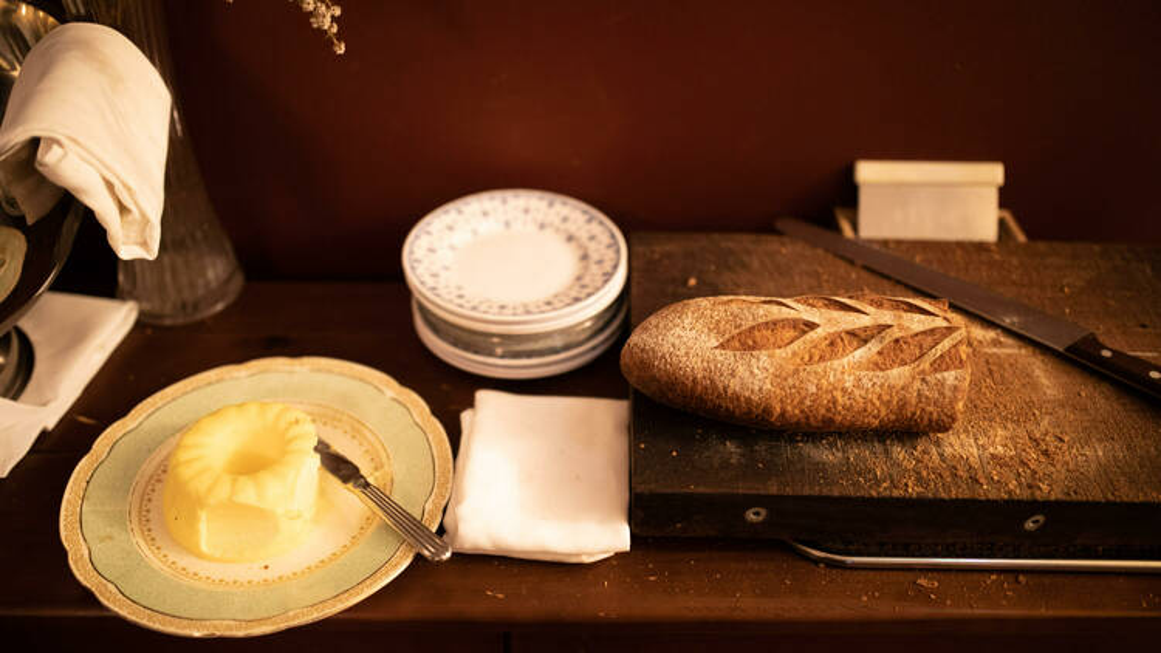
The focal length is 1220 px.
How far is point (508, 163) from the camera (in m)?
1.042
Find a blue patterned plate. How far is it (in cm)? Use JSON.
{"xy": [516, 260], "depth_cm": 100.4}
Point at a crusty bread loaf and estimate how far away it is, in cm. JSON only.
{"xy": [807, 361], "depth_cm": 83.6}
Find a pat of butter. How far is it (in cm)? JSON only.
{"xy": [243, 483], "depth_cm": 80.0}
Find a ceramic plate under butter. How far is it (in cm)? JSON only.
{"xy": [284, 581], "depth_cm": 80.4}
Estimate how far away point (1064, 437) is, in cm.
83.7
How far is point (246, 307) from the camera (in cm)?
105.0
